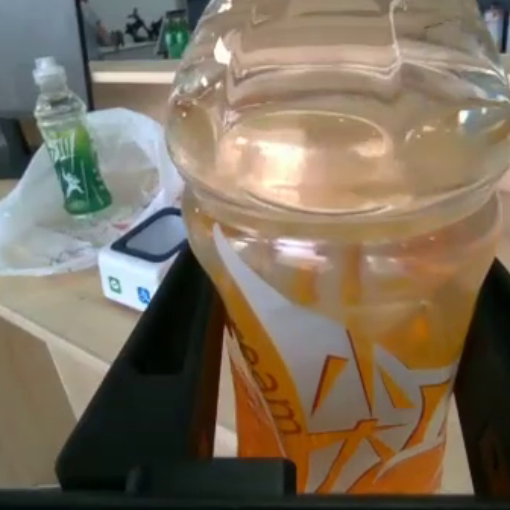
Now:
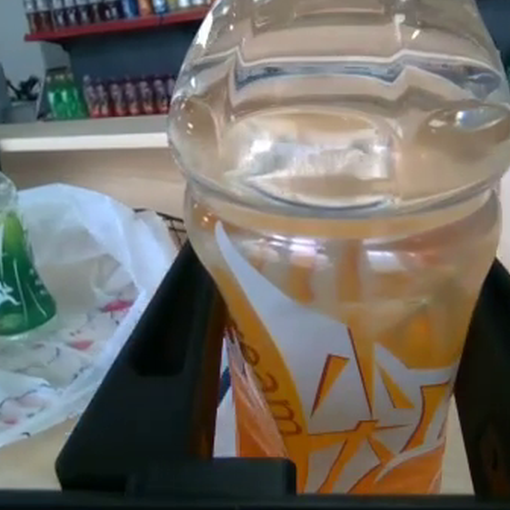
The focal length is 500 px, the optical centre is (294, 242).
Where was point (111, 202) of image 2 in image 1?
[155, 125]
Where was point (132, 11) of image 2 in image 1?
out of view
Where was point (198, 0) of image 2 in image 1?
out of view
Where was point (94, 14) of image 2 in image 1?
out of view
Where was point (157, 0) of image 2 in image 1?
out of view
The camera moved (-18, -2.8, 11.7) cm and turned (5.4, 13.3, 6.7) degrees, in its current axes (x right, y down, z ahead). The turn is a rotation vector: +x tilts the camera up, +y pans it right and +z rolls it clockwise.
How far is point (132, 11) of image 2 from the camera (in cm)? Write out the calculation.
Match in image 1: out of view, so can't triangulate
Depth ≈ 191.5 cm
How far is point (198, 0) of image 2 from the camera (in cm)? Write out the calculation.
Match in image 1: out of view, so can't triangulate
Depth ≈ 185.3 cm
